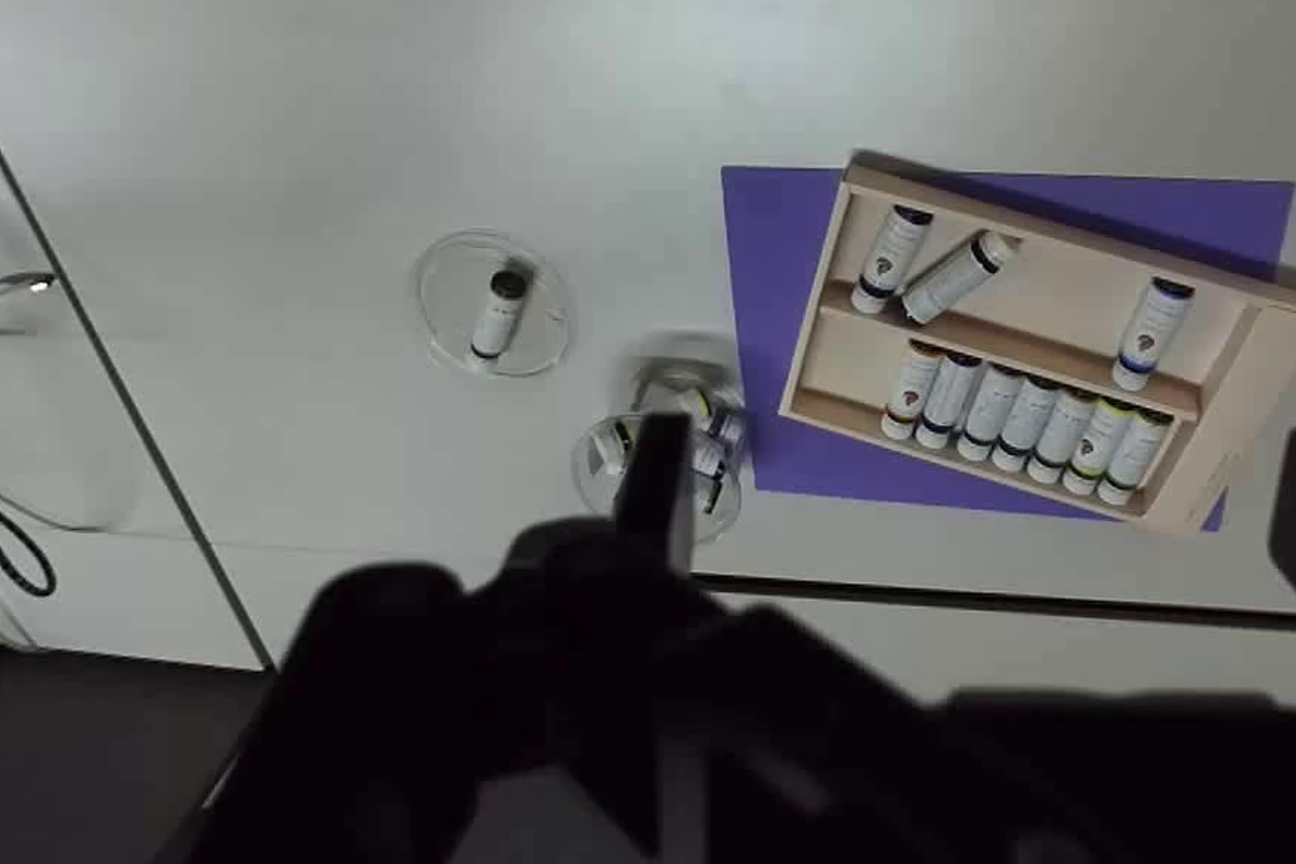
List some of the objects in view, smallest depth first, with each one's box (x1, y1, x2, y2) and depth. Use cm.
1. purple sheet: [721, 167, 1293, 521]; 67.6 cm
2. clear round plastic dish: [411, 229, 573, 378]; 75.2 cm

